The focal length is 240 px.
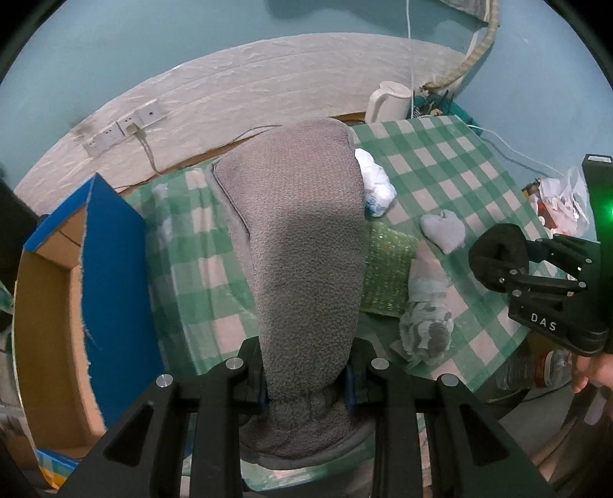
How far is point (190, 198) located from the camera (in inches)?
10.71

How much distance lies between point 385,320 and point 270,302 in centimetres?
17.8

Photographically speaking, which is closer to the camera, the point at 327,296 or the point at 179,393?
the point at 179,393

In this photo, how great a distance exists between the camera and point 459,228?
243 millimetres

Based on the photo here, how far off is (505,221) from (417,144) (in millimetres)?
199

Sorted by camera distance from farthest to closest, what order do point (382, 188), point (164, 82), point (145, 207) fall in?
1. point (164, 82)
2. point (145, 207)
3. point (382, 188)

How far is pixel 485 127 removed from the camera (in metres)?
0.726

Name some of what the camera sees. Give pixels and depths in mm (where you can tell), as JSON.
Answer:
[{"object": "checked table", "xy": [440, 168], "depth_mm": 321}, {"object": "white kettle", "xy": [390, 100], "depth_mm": 623}, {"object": "grey fleece cloth", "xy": [302, 238]}, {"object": "rumpled grey-white rag", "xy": [425, 318], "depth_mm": 186}]

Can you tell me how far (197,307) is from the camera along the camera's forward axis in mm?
218

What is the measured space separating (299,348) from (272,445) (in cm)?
4.7

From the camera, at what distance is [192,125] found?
26.13 inches

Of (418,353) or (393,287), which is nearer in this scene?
(418,353)

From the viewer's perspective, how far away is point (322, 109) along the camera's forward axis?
799mm

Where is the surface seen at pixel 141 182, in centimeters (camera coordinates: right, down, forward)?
(-67.9, -31.2, 76.5)

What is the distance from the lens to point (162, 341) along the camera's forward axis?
0.692 ft

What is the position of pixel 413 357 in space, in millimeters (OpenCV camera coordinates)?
(100, 92, 187)

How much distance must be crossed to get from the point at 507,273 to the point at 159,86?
88.4 cm

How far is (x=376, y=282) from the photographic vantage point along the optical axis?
24.0 centimetres
